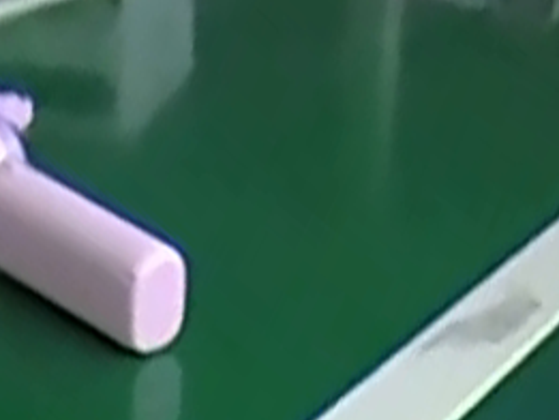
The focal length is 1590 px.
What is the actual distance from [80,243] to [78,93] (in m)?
0.652

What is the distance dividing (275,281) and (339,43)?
1.242 feet

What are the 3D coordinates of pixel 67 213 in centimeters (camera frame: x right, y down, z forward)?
(-8.2, 0.1, 62.4)

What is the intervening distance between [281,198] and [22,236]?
41.65 inches

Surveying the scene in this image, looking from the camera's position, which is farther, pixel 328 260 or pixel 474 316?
pixel 328 260

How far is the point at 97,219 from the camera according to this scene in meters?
0.615

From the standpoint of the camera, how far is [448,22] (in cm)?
137.7

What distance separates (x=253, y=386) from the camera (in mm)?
1907

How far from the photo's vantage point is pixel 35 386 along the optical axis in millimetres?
695

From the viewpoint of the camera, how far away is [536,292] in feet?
2.184

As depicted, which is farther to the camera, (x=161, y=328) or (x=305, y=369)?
(x=305, y=369)

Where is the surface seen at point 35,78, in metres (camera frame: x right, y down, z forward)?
(-0.188, -0.102, 1.244)

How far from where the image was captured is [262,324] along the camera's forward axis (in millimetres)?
1844

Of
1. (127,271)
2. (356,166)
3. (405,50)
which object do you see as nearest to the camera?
(127,271)

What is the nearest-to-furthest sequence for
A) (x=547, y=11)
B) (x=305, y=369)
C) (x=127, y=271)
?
1. (x=127, y=271)
2. (x=547, y=11)
3. (x=305, y=369)

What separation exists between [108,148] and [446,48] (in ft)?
1.125

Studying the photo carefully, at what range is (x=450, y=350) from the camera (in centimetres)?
63.1

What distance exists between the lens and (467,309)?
64.5cm

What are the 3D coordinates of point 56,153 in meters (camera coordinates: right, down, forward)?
(-0.178, -0.045, 1.288)

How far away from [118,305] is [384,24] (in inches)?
35.17

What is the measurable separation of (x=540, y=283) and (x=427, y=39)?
2.639 ft

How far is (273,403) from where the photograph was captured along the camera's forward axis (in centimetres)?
191.2
